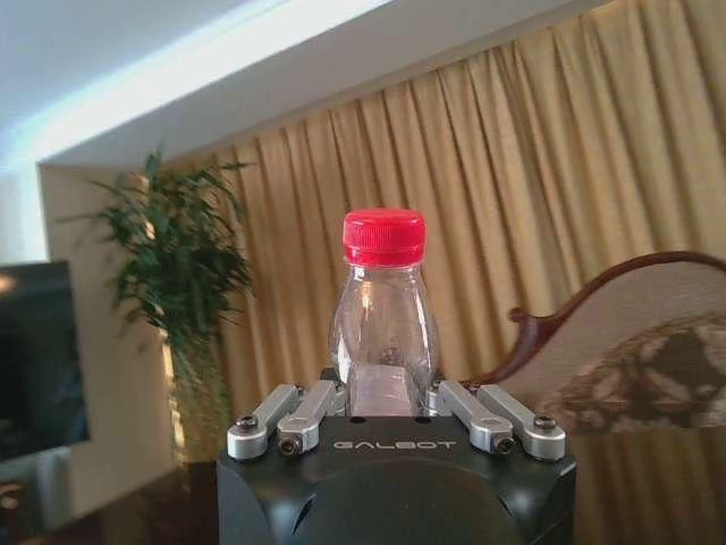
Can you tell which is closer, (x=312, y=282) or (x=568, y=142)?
(x=568, y=142)

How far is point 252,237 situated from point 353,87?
3.742ft

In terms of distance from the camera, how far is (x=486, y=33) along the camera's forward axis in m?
2.242

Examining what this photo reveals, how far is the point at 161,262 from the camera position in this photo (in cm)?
217.7

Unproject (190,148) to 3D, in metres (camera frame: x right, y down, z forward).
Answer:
(-1.051, -0.792, 2.766)

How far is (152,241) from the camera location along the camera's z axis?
2.214 meters

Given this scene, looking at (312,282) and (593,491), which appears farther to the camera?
(312,282)

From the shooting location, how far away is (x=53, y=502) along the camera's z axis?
7.738ft

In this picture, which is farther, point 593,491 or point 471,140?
point 471,140

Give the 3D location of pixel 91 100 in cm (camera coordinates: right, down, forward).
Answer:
(-142.5, -93.1, 234.9)

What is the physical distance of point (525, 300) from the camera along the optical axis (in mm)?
2265

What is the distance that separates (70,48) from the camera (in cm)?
202.0

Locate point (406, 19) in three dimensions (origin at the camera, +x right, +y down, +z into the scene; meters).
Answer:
(0.216, -1.137, 1.968)

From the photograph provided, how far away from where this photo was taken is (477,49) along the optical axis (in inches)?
94.32

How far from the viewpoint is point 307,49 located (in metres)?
2.017

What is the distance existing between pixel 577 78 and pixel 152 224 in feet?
7.680

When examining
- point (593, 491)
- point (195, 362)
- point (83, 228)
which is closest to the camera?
point (593, 491)

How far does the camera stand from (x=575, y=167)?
227.1 centimetres

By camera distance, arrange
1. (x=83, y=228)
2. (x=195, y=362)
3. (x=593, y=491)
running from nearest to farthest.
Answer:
(x=593, y=491) < (x=195, y=362) < (x=83, y=228)

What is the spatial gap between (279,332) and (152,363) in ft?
3.034

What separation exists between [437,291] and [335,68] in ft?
4.188

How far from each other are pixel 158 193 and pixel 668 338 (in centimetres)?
238.7

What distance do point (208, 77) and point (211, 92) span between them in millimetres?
115
